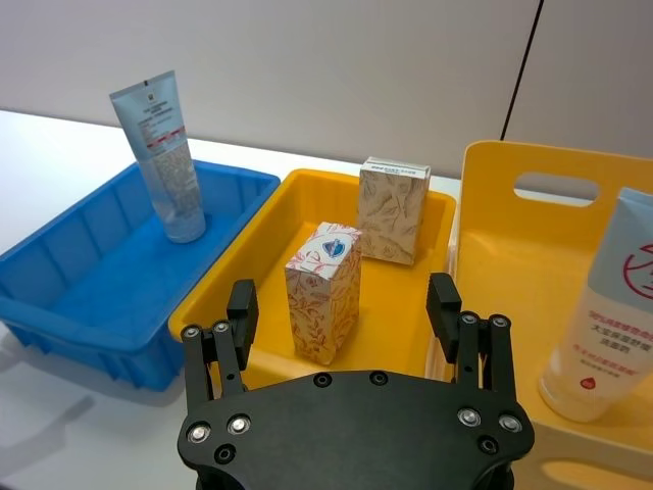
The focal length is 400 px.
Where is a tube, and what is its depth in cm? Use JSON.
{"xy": [148, 109], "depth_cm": 37.0}
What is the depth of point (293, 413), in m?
0.110
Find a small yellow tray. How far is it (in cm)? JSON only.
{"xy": [391, 337], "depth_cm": 35.9}
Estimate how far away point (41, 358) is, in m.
0.343
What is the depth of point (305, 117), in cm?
59.5
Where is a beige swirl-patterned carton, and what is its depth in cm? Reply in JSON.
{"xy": [322, 273], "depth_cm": 27.5}
